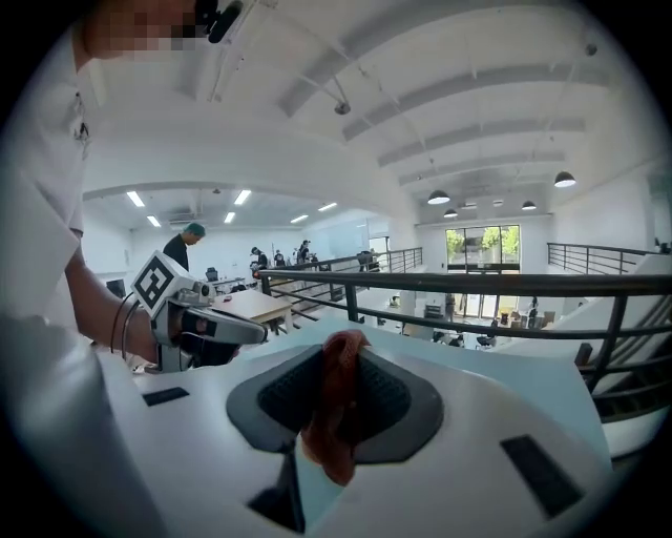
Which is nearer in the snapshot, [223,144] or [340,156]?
[223,144]

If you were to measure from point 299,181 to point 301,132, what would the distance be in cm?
101.1

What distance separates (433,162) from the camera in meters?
3.248

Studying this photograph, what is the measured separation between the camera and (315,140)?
103.11 inches

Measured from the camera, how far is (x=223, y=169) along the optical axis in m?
1.564

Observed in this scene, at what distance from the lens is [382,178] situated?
4220 mm

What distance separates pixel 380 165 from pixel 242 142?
11.888 ft

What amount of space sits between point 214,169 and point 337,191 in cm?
221.8

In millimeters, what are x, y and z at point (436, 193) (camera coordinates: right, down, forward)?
(2240, -1713, 3052)

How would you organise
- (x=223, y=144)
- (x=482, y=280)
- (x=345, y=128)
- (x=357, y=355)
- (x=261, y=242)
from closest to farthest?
(x=357, y=355) < (x=482, y=280) < (x=223, y=144) < (x=345, y=128) < (x=261, y=242)

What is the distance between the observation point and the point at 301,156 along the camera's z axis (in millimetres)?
2404

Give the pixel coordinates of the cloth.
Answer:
(336, 411)

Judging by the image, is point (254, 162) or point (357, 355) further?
point (254, 162)

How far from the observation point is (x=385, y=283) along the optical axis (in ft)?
2.568

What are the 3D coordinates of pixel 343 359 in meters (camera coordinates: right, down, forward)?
(0.004, 0.055, 0.088)

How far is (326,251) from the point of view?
20.169ft

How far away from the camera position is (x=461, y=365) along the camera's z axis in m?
0.409

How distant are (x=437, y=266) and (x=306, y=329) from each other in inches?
288.10
